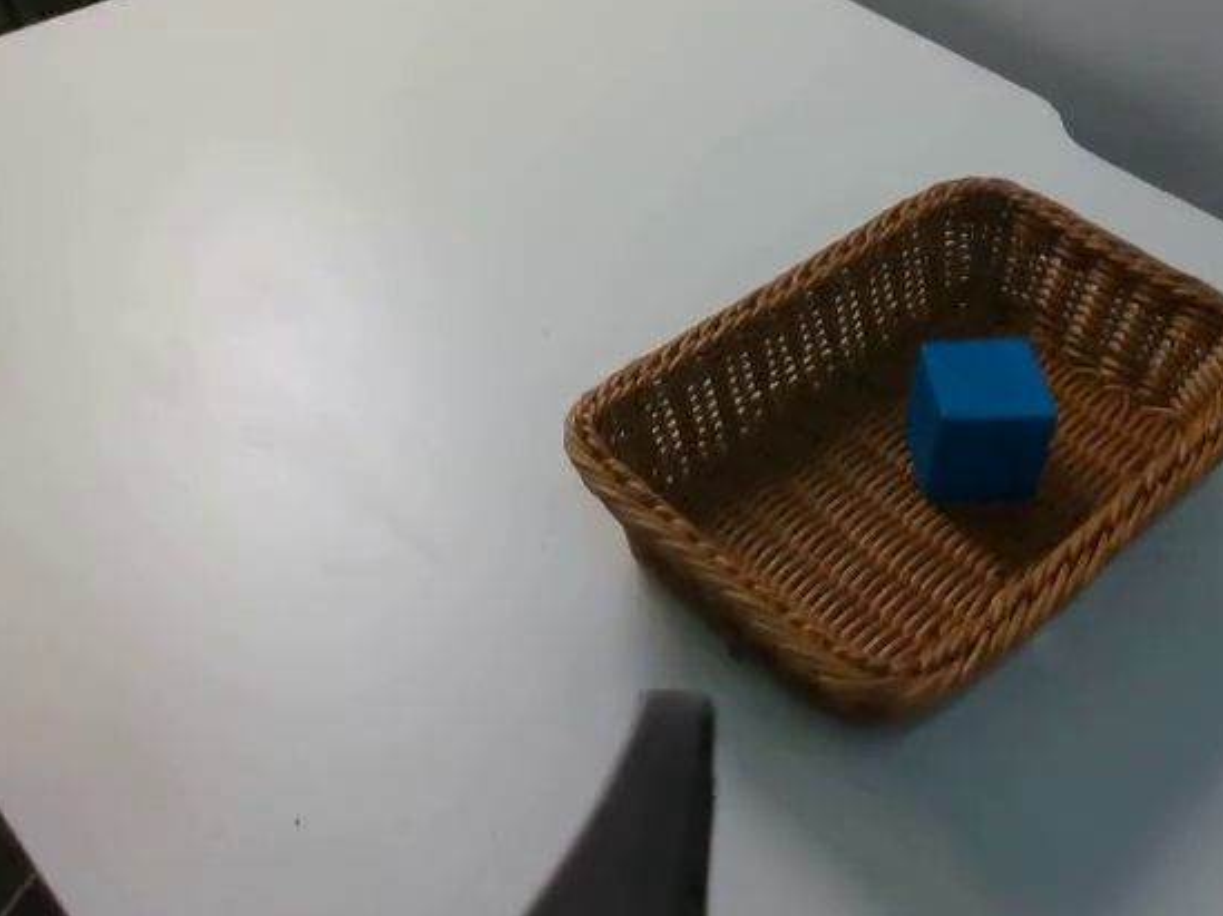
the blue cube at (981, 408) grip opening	6.5 cm
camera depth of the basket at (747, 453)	60.7 cm
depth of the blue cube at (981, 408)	55.7 cm
